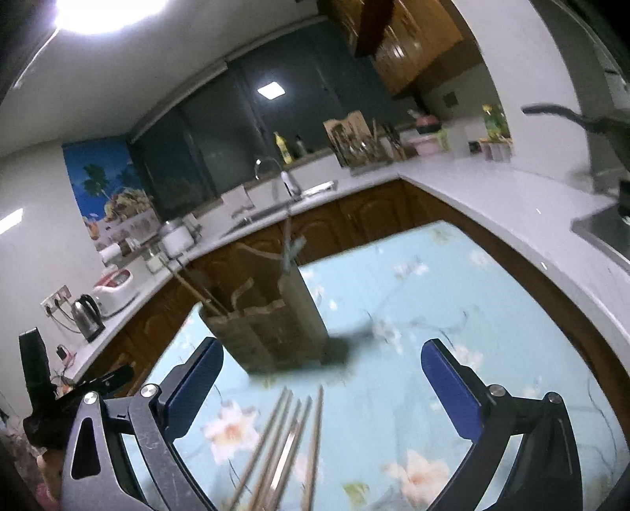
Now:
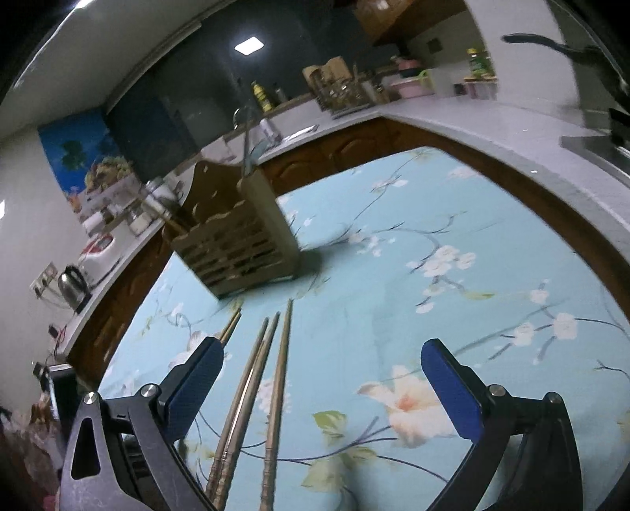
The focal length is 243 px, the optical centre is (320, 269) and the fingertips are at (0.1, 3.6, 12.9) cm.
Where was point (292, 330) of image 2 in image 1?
[324, 413]
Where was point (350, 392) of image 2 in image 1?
[374, 470]
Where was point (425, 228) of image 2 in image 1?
[443, 325]
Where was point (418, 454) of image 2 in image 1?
out of view
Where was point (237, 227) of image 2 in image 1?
[274, 320]
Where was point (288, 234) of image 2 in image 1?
[319, 324]
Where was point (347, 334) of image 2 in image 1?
[371, 423]
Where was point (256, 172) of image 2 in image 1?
[293, 268]
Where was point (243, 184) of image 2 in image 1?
[283, 285]
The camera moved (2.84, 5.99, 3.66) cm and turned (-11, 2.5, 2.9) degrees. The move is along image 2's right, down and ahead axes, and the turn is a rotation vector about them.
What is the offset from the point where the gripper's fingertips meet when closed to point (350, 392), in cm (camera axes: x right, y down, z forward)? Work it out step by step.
In image 1: (374, 470)
Lens distortion: too large to triangulate
Depth ≈ 16.6 cm
Right of the camera ≈ 2.3 cm
Down from the camera ≈ 9.3 cm
From the fingertips = (right, down, depth) - fingertips = (2.3, 9.3, 16.6) - (0.1, 3.6, 12.9) = (2.2, 5.7, 3.7) cm
Is that point where the fingertips would close? no
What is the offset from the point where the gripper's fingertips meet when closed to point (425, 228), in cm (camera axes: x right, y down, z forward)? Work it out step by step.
In image 1: (443, 325)
Lens distortion: too large to triangulate
Depth ≈ 27.2 cm
Right of the camera ≈ 12.8 cm
Down from the camera ≈ -4.9 cm
From the fingertips = (right, down, depth) - fingertips = (12.8, -4.9, 27.2) - (0.1, 3.6, 12.9) = (12.7, -8.5, 14.3) cm
Is that point where the fingertips would close? no
